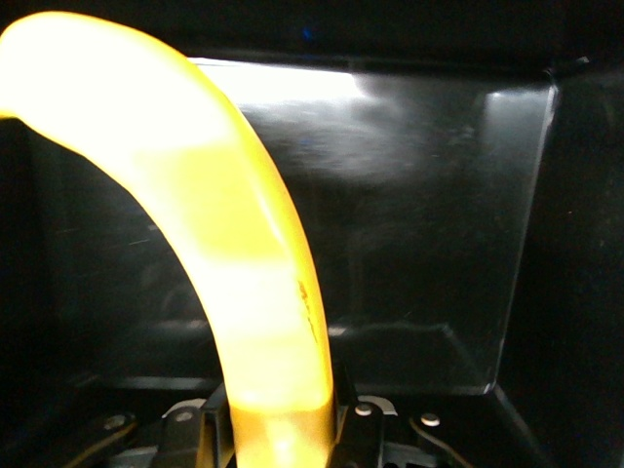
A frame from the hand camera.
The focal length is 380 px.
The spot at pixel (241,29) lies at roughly 0.19 meters from the camera.
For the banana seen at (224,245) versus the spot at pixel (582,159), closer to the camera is the banana seen at (224,245).
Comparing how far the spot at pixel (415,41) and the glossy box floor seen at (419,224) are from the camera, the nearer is the spot at pixel (415,41).
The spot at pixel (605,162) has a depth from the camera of 0.18 meters.
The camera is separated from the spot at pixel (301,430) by 0.10 meters.
